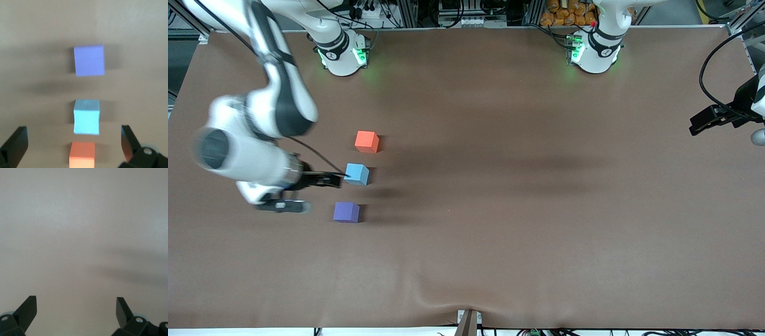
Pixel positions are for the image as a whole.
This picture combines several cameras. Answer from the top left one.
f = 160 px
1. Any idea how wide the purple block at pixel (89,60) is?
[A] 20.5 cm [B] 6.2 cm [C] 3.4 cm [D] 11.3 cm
[B] 6.2 cm
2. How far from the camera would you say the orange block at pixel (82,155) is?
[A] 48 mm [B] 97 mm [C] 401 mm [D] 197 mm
[C] 401 mm
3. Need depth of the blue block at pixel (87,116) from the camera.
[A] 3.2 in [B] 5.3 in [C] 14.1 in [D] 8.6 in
[C] 14.1 in
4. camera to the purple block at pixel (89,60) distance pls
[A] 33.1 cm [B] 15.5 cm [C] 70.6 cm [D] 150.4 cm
[A] 33.1 cm
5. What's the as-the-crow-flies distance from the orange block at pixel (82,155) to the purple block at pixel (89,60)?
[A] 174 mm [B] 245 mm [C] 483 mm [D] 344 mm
[B] 245 mm
